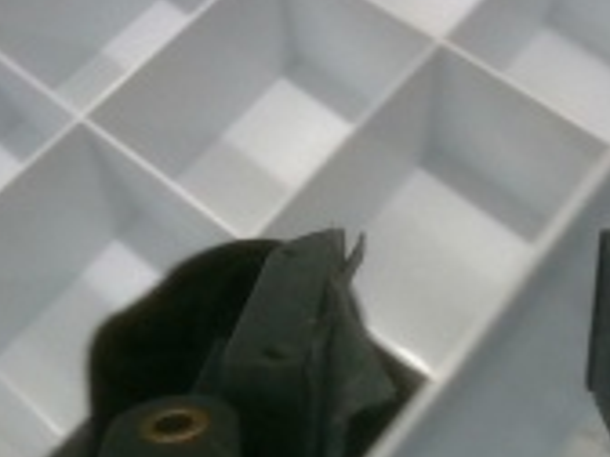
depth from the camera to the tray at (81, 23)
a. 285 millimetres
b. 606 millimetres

a

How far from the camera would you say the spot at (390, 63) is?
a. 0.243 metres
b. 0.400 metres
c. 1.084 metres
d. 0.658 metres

a

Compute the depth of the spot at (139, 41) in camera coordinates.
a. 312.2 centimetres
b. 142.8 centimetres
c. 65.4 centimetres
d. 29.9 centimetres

d

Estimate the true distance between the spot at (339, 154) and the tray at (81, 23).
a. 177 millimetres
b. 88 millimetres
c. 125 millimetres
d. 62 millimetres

c

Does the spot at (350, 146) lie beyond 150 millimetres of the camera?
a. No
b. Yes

b

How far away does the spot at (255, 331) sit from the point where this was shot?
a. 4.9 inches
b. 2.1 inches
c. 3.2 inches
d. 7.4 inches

c

